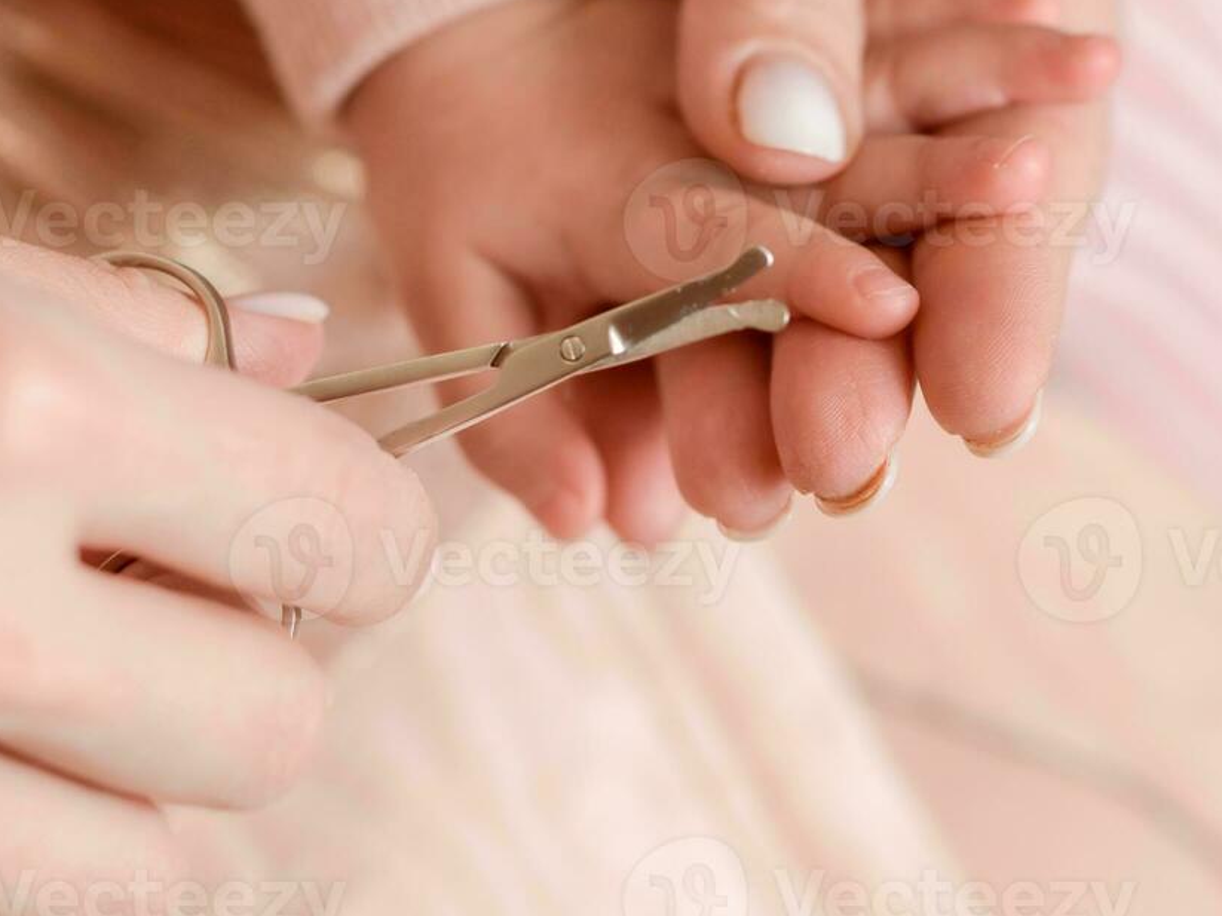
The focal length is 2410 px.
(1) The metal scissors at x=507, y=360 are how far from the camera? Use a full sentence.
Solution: The distance from the camera to the metal scissors at x=507, y=360 comes out to 10.3in.
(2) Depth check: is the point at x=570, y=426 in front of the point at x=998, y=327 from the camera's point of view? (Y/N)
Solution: N.
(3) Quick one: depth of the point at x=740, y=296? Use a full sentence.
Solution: The point at x=740, y=296 lies at roughly 10.5in from the camera.
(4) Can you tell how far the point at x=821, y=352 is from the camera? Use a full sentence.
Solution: From the look of it, the point at x=821, y=352 is 10.1in from the camera.
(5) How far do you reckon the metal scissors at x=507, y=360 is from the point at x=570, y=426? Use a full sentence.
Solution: The distance from the metal scissors at x=507, y=360 to the point at x=570, y=426 is 1.0in.
